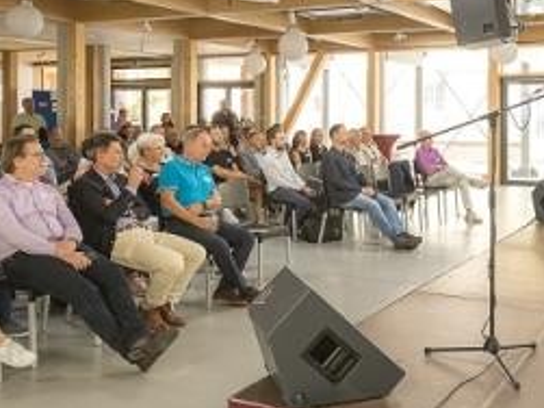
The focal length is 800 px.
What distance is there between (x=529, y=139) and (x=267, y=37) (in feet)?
16.3

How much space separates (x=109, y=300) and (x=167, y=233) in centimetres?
97

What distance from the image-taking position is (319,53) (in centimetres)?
1400

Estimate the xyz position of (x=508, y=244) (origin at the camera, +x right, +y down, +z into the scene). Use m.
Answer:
(1.80, 0.31, 5.97)

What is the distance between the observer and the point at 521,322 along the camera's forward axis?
3.72 m

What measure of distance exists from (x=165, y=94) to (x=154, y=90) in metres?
0.25

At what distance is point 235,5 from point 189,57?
3.00m

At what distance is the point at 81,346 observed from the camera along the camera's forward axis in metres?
4.14

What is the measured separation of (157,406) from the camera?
10.6 feet

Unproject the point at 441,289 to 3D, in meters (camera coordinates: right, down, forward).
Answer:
(0.95, 0.48, 4.44)

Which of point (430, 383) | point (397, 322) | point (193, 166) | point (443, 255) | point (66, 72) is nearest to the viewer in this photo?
point (430, 383)

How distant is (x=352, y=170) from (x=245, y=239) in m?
2.24

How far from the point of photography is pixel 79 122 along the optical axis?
9905 millimetres

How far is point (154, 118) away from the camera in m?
16.6

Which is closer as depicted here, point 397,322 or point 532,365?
point 532,365

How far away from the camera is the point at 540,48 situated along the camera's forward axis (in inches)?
488

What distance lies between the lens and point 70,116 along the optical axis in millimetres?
9873

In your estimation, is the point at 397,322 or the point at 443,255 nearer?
the point at 397,322

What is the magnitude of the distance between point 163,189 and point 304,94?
9630 mm

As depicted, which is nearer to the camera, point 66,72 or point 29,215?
point 29,215

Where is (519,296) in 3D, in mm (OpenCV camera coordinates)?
(1341, 500, 4259)

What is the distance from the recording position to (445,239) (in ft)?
24.5

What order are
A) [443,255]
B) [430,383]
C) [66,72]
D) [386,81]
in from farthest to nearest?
[386,81], [66,72], [443,255], [430,383]
